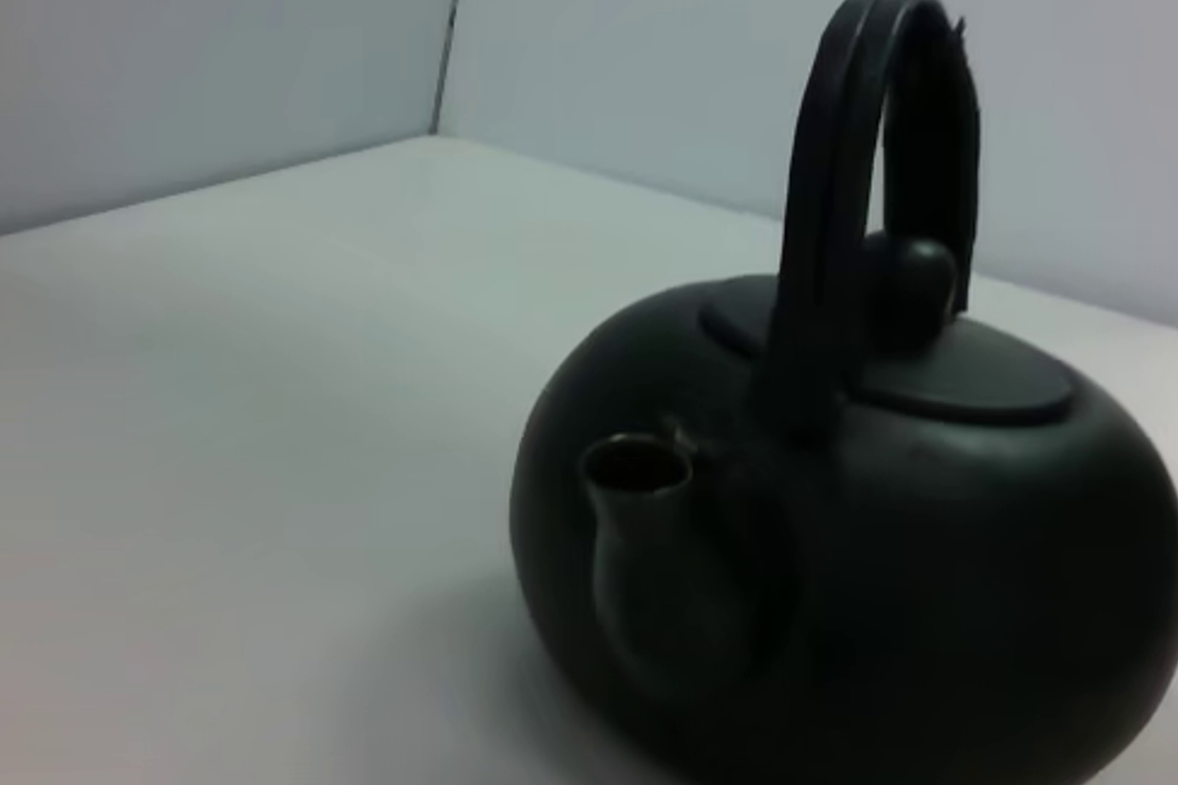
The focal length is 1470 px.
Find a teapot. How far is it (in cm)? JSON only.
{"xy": [872, 588], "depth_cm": 25.0}
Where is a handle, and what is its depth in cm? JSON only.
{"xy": [843, 199], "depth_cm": 25.3}
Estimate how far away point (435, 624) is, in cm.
33.6
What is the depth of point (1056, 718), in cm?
25.8
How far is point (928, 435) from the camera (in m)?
0.259
